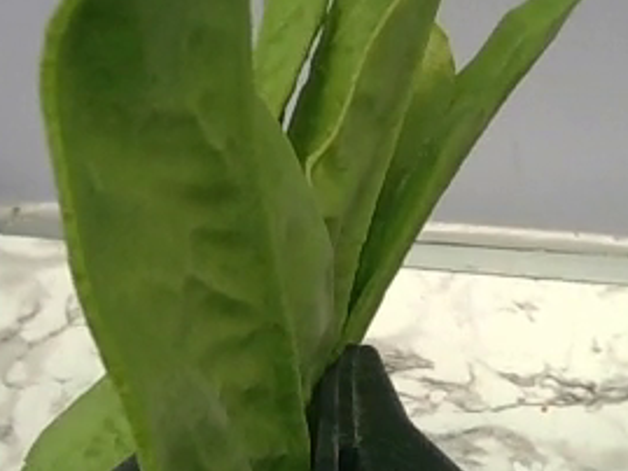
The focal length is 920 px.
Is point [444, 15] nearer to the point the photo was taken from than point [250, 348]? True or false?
false
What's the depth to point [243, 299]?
about 0.079 meters
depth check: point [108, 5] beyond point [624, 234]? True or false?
false
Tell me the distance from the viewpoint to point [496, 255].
about 0.590 meters
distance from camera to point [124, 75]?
about 0.067 meters
